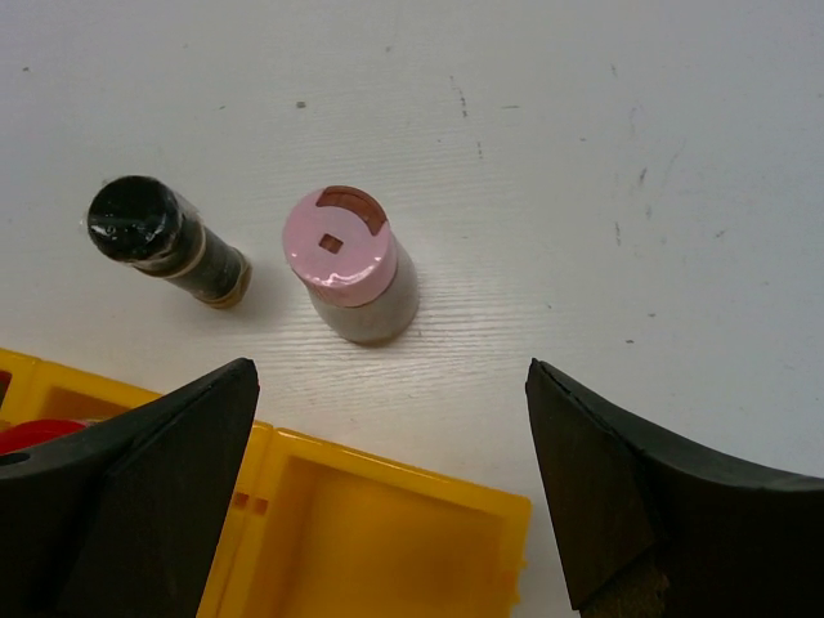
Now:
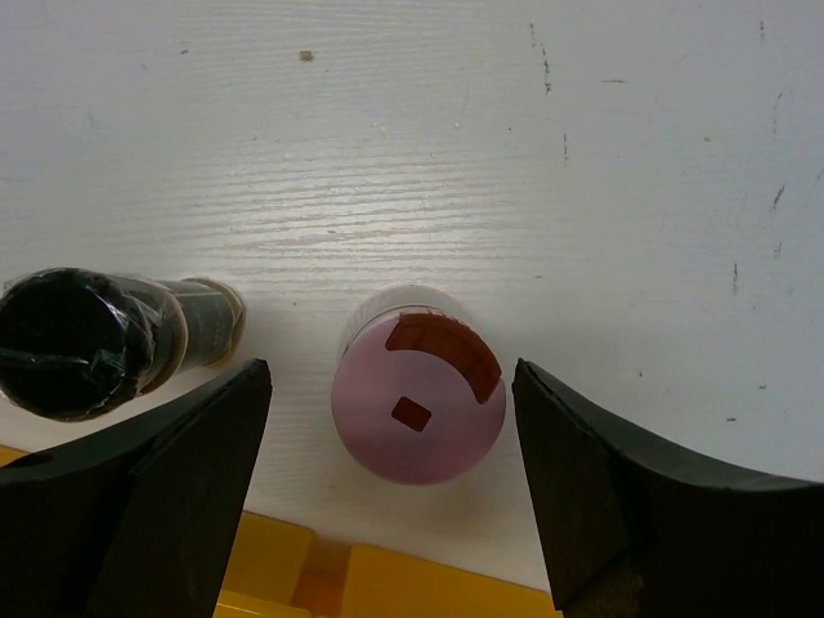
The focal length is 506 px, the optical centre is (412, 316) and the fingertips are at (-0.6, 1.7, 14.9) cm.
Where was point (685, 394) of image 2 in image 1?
[589, 322]
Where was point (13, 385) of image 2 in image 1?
[97, 236]
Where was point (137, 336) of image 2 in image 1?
[173, 211]
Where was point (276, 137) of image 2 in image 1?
[279, 154]
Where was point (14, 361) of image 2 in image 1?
[101, 222]
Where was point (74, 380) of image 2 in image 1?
[132, 232]
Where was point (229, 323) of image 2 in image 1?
[237, 270]
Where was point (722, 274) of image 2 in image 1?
[607, 231]
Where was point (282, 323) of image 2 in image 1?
[279, 277]
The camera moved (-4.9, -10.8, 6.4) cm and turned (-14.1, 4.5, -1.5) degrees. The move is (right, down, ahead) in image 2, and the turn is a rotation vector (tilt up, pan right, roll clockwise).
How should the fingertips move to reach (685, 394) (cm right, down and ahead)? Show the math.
Same point in image 1: (589, 322)
Lens distortion: small
With the camera's turn undone = (589, 322) rotated by (14.1, -4.5, 1.5) degrees = (551, 201)
Parallax in y = 201 - 394 = -193 px
Pixels from centre = 201 - 316 = -115 px
Depth = (focal length · move down - pixels from centre · move ahead) / parallax = (506 · (-10.8) - (-115) · 6.4) / (-193) = (-5464.8 - (-736)) / (-193) = -4728.8 / (-193) = 24.5 cm
Right of the camera ≈ 13.4 cm
Down from the camera ≈ 3.8 cm
Offset = (right, down, depth) - fingertips = (13.4, 3.8, 24.5) - (-0.6, 1.7, 14.9) = (14.0, 2.1, 9.6) cm
If I closed now, would that point be between the fingertips? no
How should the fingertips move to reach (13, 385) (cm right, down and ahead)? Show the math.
Same point in image 1: (97, 236)
Lens distortion: small
With the camera's turn undone = (97, 236) rotated by (14.1, -4.5, 1.5) degrees = (15, 81)
Parallax in y = 81 - 385 = -304 px
Pixels from centre = 81 - 316 = -235 px
Depth = (focal length · move down - pixels from centre · move ahead) / parallax = (506 · (-10.8) - (-235) · 6.4) / (-304) = (-5464.8 - (-1504)) / (-304) = -3960.8 / (-304) = 13.0 cm
Right of the camera ≈ -10.4 cm
Down from the camera ≈ 1.8 cm
Offset = (right, down, depth) - fingertips = (-10.4, 1.8, 13.0) - (-0.6, 1.7, 14.9) = (-9.8, 0.1, -1.9) cm
If I closed now, would that point be between the fingertips? no
